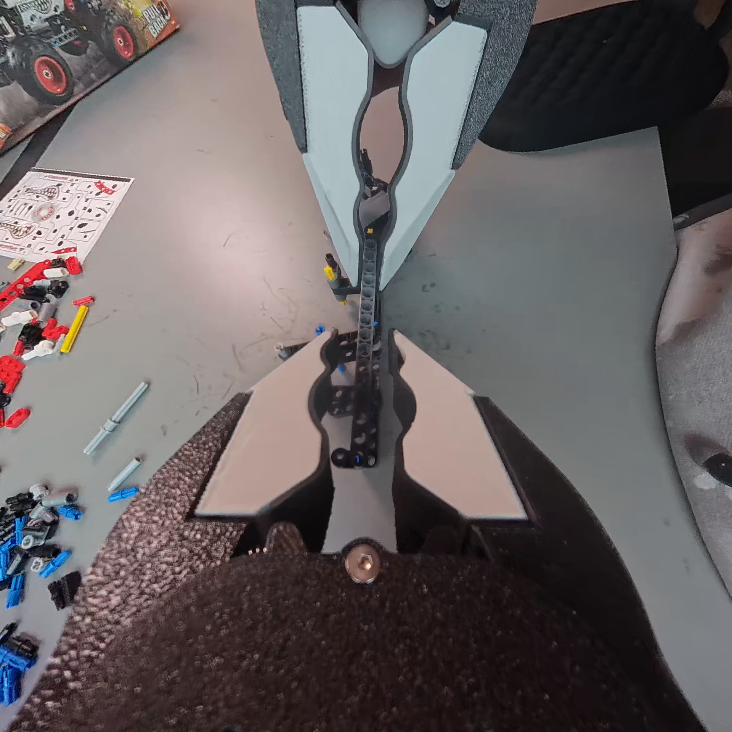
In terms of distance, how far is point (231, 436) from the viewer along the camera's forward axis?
81 mm

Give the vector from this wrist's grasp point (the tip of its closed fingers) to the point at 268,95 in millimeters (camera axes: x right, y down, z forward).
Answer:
(-100, -262, 161)

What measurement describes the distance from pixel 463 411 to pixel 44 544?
266 millimetres

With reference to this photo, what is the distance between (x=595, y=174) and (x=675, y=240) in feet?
0.237

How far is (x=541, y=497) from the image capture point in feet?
0.219

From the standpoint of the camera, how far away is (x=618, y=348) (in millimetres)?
183

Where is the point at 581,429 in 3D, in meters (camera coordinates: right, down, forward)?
(0.120, 0.035, 0.171)

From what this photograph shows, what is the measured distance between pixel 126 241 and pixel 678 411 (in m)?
0.414

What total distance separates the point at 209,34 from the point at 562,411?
55.4 centimetres

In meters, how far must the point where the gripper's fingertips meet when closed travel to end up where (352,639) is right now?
0.121

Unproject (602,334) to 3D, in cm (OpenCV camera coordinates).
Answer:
(14.4, -1.9, 18.7)

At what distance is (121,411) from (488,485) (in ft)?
0.786

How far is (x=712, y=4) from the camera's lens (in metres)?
0.357

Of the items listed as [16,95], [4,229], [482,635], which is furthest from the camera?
[16,95]

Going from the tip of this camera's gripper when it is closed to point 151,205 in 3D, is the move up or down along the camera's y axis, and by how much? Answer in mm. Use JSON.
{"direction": "up", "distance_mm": 133}

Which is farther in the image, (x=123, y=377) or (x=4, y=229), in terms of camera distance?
(x=4, y=229)

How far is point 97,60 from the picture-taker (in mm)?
345

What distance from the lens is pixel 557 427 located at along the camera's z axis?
0.568 feet

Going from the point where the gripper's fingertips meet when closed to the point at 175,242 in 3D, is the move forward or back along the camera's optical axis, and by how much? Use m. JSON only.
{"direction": "forward", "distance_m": 0.110}

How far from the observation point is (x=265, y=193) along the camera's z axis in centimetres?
26.8

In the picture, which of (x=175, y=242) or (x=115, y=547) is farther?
(x=175, y=242)

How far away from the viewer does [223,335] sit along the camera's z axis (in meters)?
0.225

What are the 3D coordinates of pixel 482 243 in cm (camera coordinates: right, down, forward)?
(8.4, -8.8, 22.0)

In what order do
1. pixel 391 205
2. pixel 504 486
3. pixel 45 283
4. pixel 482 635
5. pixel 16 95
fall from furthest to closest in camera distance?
pixel 16 95
pixel 45 283
pixel 391 205
pixel 504 486
pixel 482 635

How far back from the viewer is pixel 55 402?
0.737 ft

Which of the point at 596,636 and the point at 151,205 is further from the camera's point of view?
the point at 151,205

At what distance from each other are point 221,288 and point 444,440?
0.223m
